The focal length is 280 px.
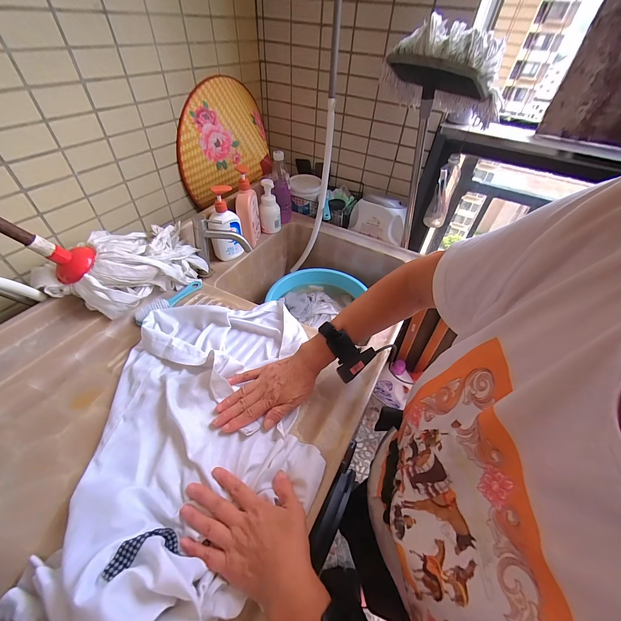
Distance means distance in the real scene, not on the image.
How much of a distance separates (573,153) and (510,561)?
972 mm

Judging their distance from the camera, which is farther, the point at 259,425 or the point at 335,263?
the point at 335,263

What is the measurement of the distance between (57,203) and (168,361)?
442mm

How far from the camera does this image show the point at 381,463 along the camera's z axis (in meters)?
0.40

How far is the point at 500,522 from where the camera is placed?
0.672ft

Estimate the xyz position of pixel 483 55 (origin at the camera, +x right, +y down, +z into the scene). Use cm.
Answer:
(31.8, -47.0, 51.6)

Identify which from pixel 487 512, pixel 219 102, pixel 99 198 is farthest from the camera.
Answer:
pixel 219 102

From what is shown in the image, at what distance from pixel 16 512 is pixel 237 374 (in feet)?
1.04

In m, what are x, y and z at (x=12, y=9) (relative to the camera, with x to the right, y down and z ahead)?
(-0.487, -0.493, 0.459)

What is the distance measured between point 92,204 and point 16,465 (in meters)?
0.55

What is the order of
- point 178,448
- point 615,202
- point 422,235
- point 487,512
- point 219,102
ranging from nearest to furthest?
point 615,202 < point 487,512 < point 178,448 < point 219,102 < point 422,235

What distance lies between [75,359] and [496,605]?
26.06 inches

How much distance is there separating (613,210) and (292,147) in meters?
1.06

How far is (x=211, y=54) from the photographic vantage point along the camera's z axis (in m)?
0.79

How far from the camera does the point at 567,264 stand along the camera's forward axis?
0.670 feet

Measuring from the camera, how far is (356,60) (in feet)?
2.68

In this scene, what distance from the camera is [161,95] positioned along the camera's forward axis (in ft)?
2.34

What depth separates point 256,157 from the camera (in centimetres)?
89.3

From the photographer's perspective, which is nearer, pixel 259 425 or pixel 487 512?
pixel 487 512

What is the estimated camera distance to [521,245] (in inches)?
9.68

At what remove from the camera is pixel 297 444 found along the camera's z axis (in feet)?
1.36

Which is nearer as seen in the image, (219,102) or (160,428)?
(160,428)

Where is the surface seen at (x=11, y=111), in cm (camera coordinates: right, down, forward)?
(-53.9, -35.8, 50.6)
